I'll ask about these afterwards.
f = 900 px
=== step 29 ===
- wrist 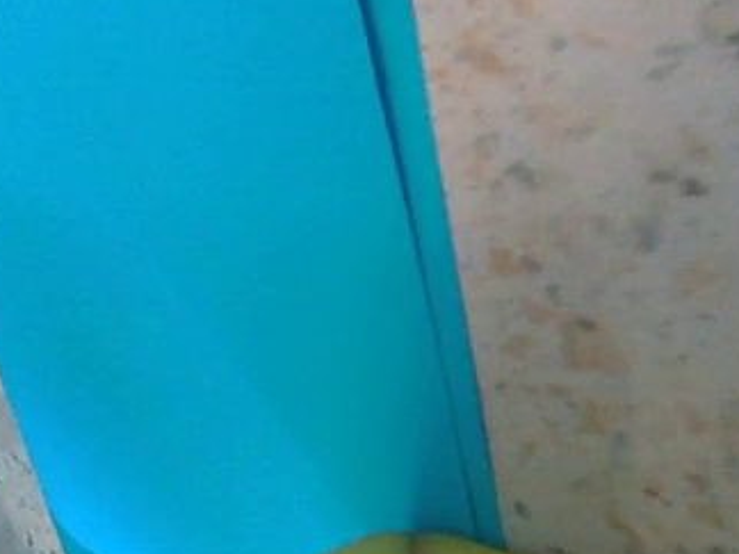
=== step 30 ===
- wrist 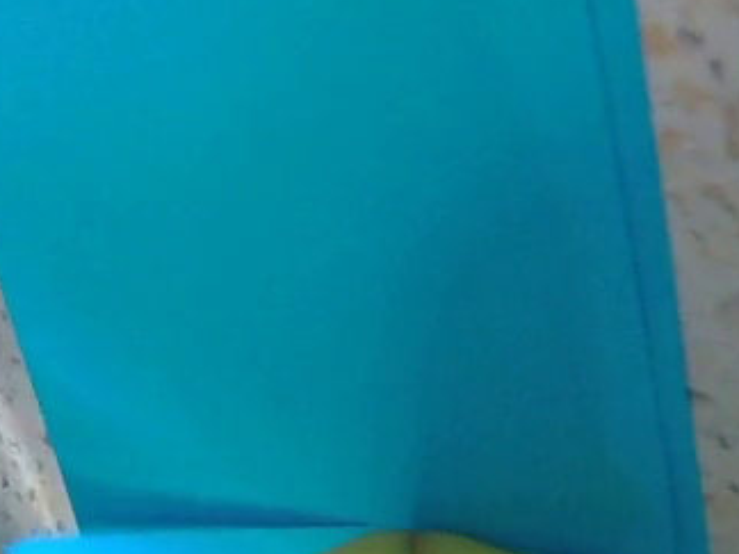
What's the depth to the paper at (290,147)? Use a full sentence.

The camera's distance to the paper at (290,147) comes out to 92 mm.

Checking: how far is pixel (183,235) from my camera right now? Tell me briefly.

In camera coordinates, pixel (183,235) has a depth of 108 mm.

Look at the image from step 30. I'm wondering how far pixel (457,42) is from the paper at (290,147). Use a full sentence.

The straight-line distance between the paper at (290,147) and pixel (457,42) is 24 mm.

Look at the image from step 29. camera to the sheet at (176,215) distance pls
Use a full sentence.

From the lens, the sheet at (176,215) is about 103 mm away.

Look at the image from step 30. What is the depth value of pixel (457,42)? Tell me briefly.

The depth of pixel (457,42) is 76 mm.

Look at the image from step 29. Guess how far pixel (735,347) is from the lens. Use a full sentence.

The estimated depth of pixel (735,347) from the camera is 63 mm.

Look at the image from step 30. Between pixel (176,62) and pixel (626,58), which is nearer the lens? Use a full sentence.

Comparing how far pixel (626,58) and pixel (176,62) are from the camera, the nearer is pixel (626,58).

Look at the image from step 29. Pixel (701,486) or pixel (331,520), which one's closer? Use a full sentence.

Comparing pixel (331,520) and pixel (701,486), the smaller distance from the camera belongs to pixel (701,486).

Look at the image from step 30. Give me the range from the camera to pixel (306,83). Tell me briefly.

The camera's distance to pixel (306,83) comes out to 88 mm.

